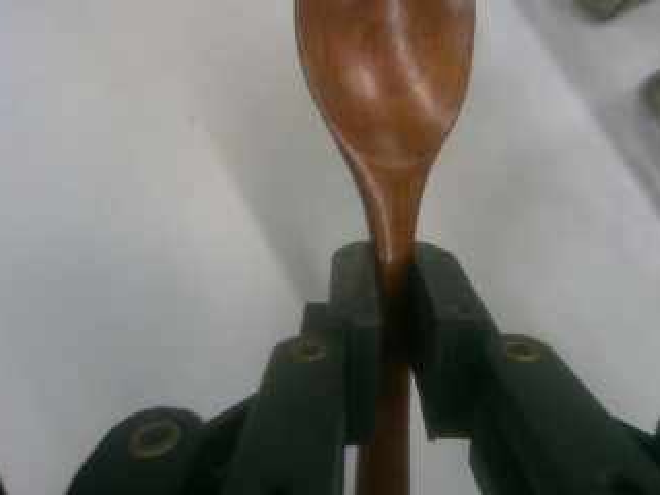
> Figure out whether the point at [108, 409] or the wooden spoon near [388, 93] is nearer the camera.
wooden spoon near [388, 93]
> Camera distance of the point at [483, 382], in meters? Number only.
0.066
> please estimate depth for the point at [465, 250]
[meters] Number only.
0.161
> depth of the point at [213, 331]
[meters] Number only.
0.152
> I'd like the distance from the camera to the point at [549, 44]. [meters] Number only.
0.177
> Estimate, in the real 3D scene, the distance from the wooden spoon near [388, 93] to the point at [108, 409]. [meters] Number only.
0.131
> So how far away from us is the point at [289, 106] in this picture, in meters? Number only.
0.168
